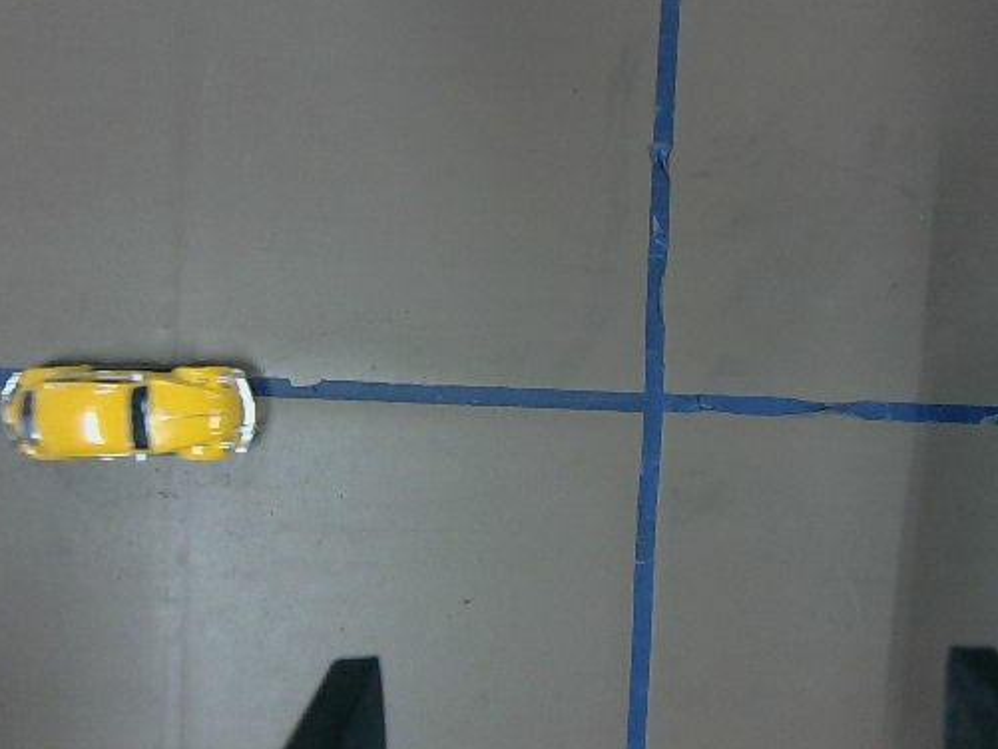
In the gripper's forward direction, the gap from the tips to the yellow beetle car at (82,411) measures 29.4 cm.
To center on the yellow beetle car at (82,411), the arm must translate left.
